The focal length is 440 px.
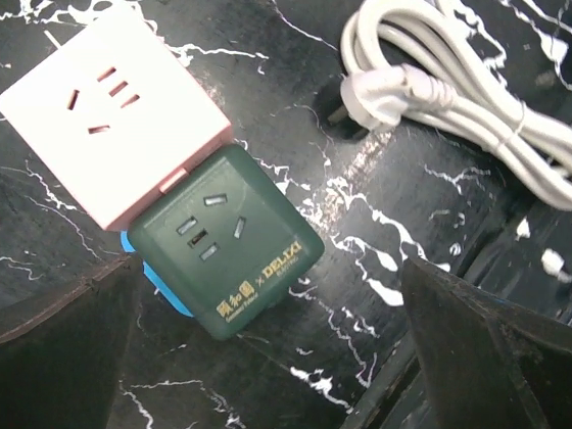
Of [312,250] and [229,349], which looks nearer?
[312,250]

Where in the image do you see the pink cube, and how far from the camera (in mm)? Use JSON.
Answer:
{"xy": [112, 116], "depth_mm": 150}

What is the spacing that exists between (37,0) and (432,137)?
0.223 metres

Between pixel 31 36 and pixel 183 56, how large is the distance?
7.6cm

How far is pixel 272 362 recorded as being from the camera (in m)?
0.245

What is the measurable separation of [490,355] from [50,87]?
15.3 cm

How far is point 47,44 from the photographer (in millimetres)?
220

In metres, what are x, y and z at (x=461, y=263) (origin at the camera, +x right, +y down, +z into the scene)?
(0.104, 0.029, 0.263)

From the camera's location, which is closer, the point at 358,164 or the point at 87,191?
the point at 87,191

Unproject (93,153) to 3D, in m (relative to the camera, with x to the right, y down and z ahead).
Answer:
(-0.066, -0.021, 0.149)

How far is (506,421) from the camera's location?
83 mm

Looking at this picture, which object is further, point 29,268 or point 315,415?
point 315,415

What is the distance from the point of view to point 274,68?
0.240 meters

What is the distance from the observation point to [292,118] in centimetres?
24.2

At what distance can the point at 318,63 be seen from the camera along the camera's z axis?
0.798 feet

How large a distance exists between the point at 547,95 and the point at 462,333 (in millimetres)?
226

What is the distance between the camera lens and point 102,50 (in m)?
0.150

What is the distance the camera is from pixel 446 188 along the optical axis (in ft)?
0.849
